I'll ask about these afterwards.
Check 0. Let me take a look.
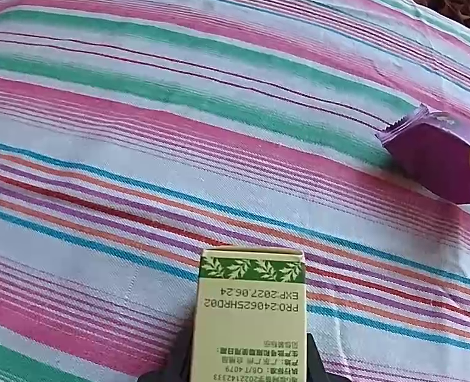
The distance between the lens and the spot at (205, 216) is 0.14 m.
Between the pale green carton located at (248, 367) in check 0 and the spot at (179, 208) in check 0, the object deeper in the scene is the spot at (179, 208) in check 0.
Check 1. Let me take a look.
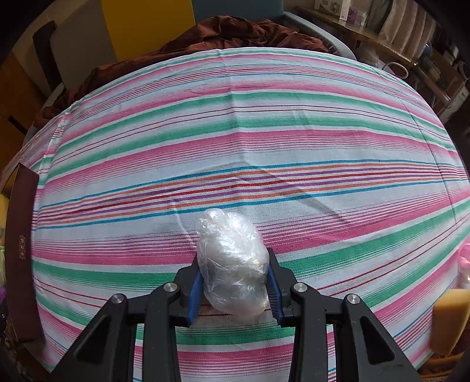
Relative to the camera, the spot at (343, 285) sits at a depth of 0.11 m.
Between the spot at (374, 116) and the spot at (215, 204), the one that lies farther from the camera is the spot at (374, 116).
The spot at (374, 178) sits 0.14 m from the camera.
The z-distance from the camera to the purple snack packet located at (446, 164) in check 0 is 0.15 m.
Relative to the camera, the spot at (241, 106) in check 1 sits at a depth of 0.18 m.
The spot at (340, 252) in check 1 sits 0.12 m from the camera.
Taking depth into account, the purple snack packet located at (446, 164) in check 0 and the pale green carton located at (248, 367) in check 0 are 0.12 m apart.
